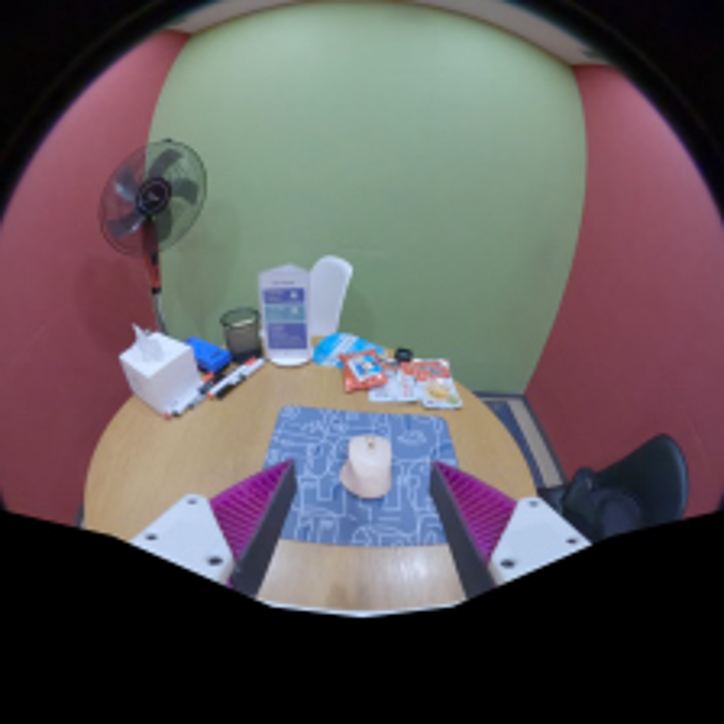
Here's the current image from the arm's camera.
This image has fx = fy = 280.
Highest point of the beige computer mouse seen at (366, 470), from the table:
0.044 metres
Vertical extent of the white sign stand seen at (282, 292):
0.192 metres
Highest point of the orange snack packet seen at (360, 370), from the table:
0.030 metres
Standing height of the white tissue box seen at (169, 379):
0.095 metres
